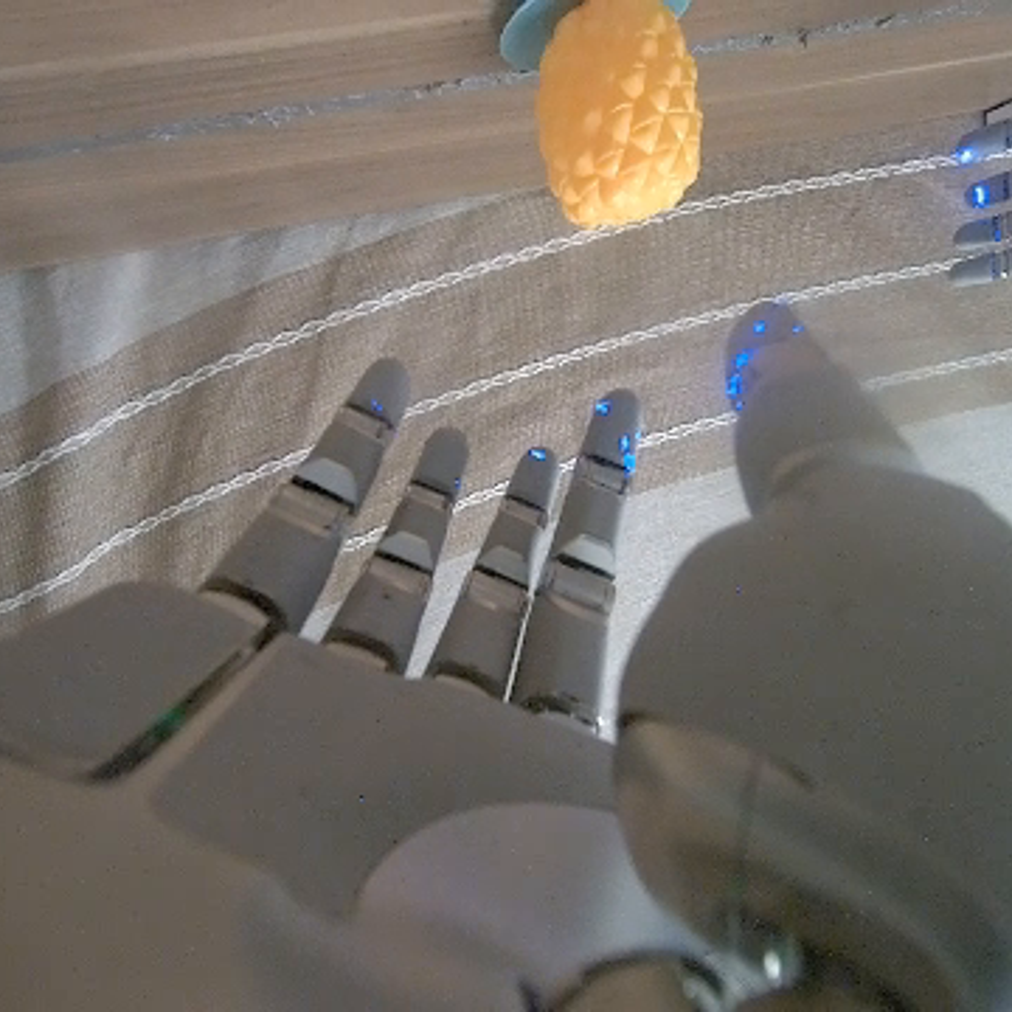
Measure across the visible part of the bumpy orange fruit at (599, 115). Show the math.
True size: about 8.1 cm
Edge pixels: (535, 115), (701, 115)
Size in the image = 701 - 535 = 166 px
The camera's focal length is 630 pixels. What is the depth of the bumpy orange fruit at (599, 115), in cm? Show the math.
Depth = focal length * true size / size in the image = 630 * 8.1 / 166 = 30.7 cm
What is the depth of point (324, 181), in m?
0.50
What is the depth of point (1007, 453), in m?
0.76
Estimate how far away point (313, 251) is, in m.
0.62
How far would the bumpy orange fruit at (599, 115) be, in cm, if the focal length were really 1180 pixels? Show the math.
Depth = focal length * true size / size in the image = 1180 * 8.1 / 166 = 57.6 cm
